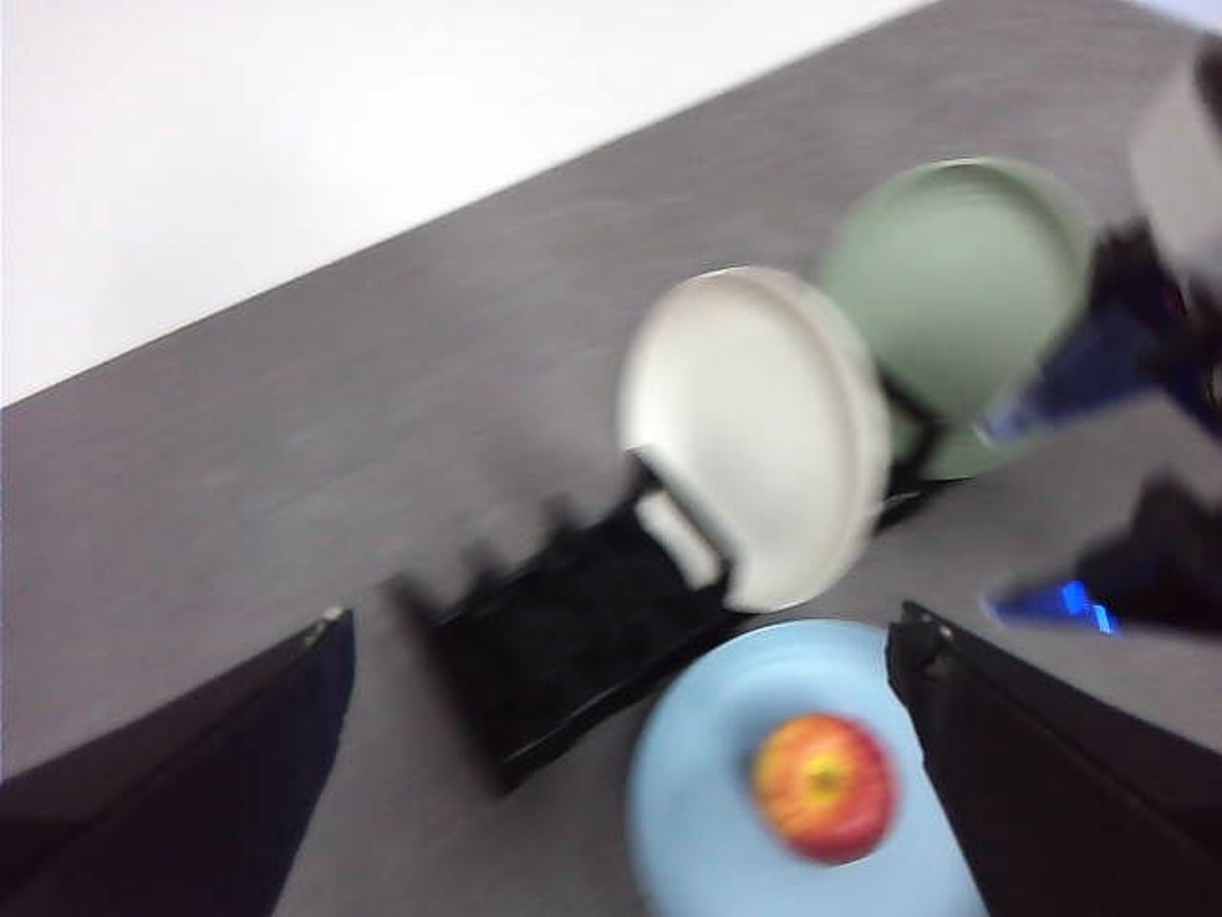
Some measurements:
I'm wondering whether the apple is less wide than 0.1 metres. True or false? true
Work out how far the rack is from the camera's viewpoint. Give it in m. 0.540 metres
